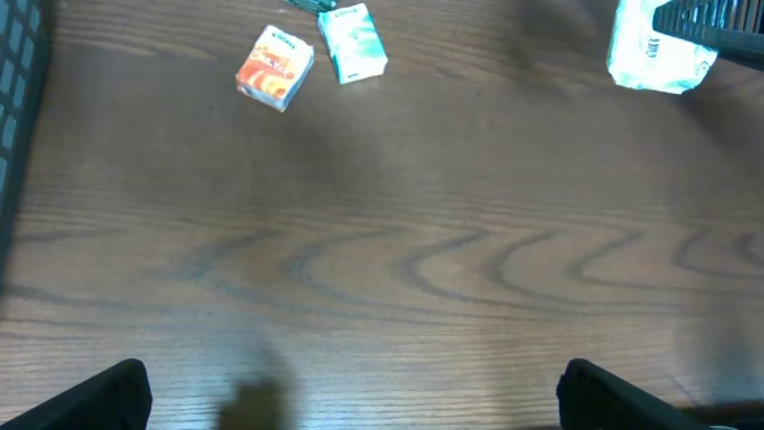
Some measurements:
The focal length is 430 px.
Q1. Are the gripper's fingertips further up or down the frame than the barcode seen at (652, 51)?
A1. Down.

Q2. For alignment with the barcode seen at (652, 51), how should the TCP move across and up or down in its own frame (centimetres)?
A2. 20.7 centimetres right, then 6.0 centimetres up.

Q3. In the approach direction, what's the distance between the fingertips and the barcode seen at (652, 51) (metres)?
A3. 0.241 metres.

